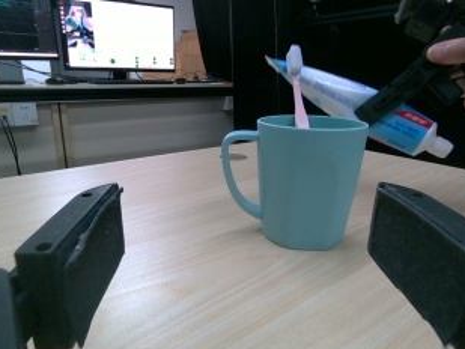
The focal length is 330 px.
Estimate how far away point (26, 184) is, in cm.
42.2
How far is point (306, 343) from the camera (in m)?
0.174
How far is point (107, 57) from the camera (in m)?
1.668
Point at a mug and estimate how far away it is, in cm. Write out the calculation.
Location: (304, 184)
Endpoints: (221, 152), (356, 189)
Span in pixels = √((356 - 221)² + (189 - 152)²) = 140 px
Real span ≈ 11.2 cm
Depth = focal length · real span / span in pixels = 330 · 11.2 / 140 = 26.4 cm
